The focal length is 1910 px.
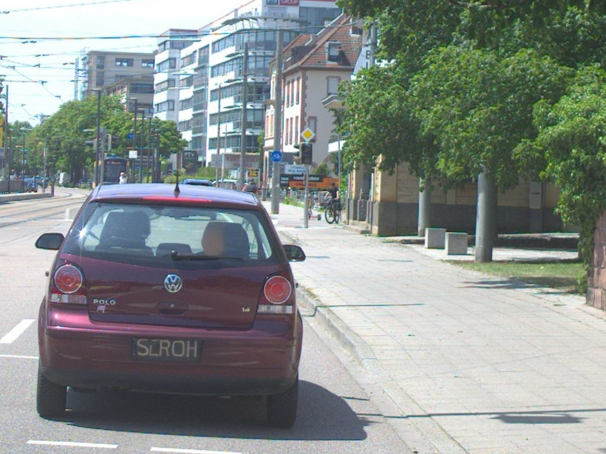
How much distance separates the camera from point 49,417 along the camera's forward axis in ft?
37.3

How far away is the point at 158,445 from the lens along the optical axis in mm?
10818

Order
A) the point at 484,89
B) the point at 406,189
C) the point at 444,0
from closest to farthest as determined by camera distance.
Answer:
the point at 444,0
the point at 484,89
the point at 406,189

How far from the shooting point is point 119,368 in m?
10.9

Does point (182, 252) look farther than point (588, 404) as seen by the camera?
No

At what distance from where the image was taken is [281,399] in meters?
11.1

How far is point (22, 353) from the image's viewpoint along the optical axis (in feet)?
51.5

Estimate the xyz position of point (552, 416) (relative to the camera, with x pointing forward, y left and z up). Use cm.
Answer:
(1280, -166, -125)

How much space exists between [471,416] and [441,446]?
1.40 m

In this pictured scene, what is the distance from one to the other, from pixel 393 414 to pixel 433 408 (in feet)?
1.35

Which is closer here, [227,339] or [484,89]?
[227,339]

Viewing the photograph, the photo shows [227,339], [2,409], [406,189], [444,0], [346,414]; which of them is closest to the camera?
[227,339]

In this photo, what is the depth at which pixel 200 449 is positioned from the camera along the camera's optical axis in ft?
35.3

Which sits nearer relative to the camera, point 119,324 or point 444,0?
point 119,324

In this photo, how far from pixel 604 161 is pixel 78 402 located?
9931 mm

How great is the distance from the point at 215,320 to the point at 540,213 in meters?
47.5

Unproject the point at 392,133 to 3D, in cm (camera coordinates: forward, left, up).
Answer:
(5085, -237, 247)

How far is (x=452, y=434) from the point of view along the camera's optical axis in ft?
39.0

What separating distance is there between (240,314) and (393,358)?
5.80 m

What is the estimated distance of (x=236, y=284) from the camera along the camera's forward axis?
11.0 meters

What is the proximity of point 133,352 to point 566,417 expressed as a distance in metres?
3.39

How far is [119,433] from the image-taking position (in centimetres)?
1112

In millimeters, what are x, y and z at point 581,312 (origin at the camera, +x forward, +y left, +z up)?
(21057, -3041, -932)
